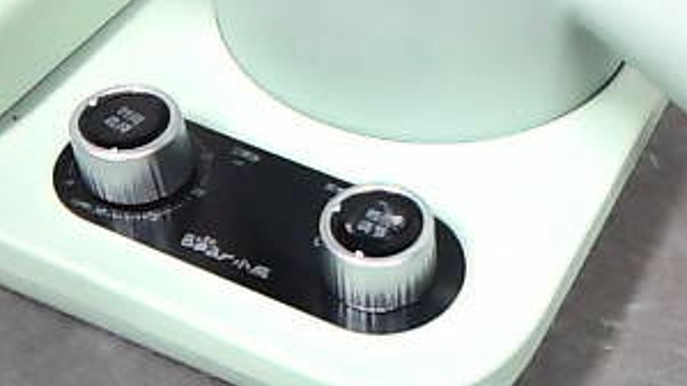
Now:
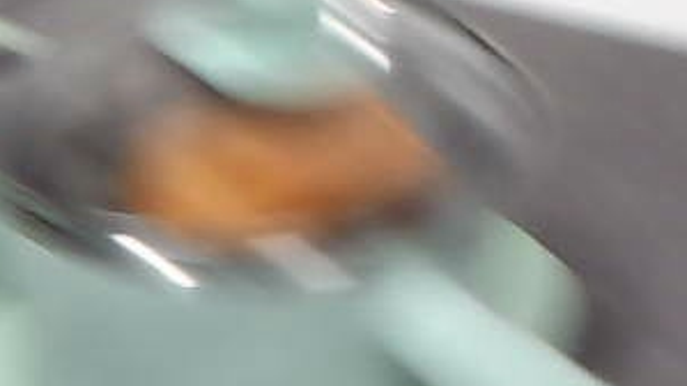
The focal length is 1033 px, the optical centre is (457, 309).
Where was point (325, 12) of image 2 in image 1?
out of view
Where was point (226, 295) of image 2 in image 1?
out of view
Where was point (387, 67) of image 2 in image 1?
out of view
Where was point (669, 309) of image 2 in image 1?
out of view
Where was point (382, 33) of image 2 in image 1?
out of view
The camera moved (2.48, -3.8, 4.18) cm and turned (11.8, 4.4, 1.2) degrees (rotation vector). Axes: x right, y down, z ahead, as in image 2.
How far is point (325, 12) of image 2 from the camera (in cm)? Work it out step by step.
Match in image 1: out of view, so can't triangulate
Depth ≈ 28.5 cm
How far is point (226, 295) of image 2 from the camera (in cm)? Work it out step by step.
Match in image 1: out of view, so can't triangulate
Depth ≈ 25.2 cm
